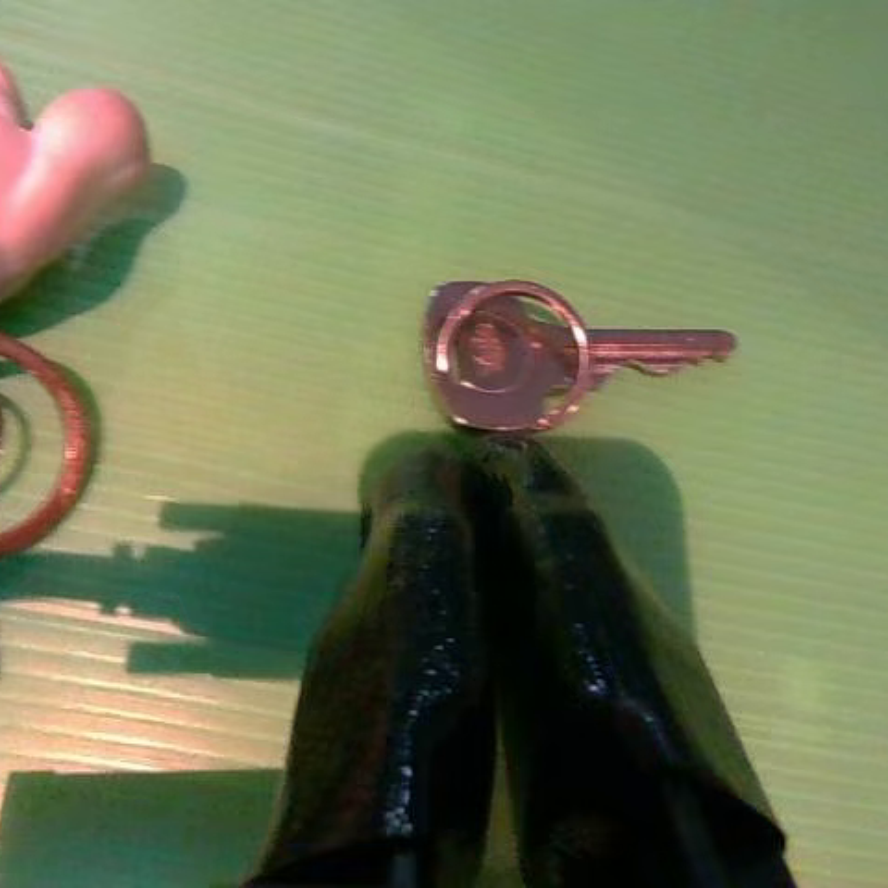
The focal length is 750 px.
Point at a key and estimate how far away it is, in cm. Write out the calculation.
Position in the image: (513, 356)
Opposite edges: (424, 356), (727, 356)
Size in the image = 727 - 424 = 303 px
Physical size ~ 5.0 cm
Distance from the camera = focal length * physical size / size in the image = 750 * 5.0 / 303 = 12.4 cm
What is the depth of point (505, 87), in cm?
13.8
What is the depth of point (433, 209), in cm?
12.6
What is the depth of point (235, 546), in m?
0.10
